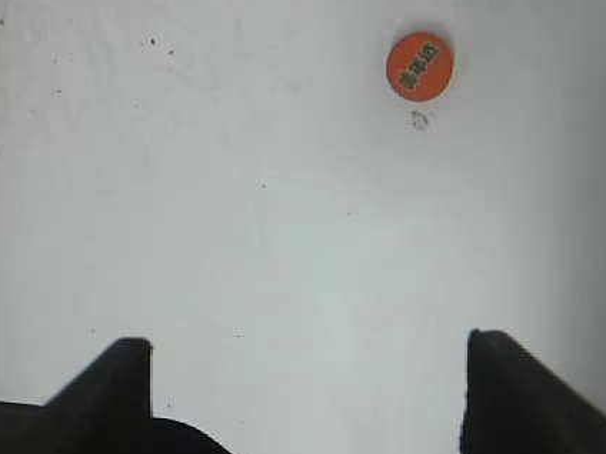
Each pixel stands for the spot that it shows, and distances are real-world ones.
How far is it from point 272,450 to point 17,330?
150 mm

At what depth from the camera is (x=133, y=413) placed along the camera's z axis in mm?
110

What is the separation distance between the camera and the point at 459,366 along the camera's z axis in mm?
338

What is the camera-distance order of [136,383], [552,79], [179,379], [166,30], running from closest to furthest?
[136,383]
[552,79]
[166,30]
[179,379]

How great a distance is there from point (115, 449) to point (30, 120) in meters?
0.29

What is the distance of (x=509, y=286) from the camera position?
327mm

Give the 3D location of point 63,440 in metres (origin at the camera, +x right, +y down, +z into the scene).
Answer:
(-0.029, 0.026, 0.085)

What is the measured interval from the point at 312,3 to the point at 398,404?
0.646 ft

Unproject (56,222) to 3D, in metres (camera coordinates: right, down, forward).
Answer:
(-0.126, -0.002, 0.364)

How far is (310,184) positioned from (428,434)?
13.8 centimetres

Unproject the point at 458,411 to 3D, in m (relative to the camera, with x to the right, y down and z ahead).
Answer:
(0.076, 0.091, 0.342)

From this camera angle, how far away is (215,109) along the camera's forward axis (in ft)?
1.11

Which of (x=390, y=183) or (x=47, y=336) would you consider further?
(x=47, y=336)

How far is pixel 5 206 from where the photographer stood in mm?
368

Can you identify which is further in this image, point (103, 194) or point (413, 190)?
point (103, 194)

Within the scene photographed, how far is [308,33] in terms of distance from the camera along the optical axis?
1.065 ft

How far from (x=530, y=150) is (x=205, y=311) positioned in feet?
0.58

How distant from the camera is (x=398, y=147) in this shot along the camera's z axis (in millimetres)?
326

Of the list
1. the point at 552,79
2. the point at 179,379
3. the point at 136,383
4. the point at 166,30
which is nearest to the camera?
the point at 136,383

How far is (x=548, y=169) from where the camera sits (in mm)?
315

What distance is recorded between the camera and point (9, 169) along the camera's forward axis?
0.36 metres

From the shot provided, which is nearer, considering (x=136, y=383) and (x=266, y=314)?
(x=136, y=383)

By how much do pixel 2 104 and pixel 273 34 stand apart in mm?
144
